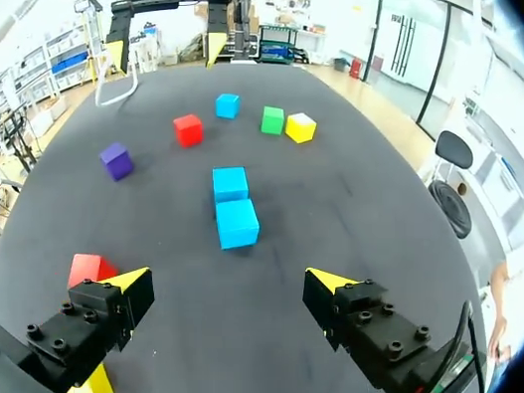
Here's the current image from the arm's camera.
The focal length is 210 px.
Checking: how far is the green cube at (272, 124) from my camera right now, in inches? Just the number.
11
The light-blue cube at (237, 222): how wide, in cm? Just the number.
3
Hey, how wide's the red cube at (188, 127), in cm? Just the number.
3
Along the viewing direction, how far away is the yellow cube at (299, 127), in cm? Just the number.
27
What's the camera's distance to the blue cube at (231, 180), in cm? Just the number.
19
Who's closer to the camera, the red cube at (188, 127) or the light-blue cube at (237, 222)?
light-blue cube
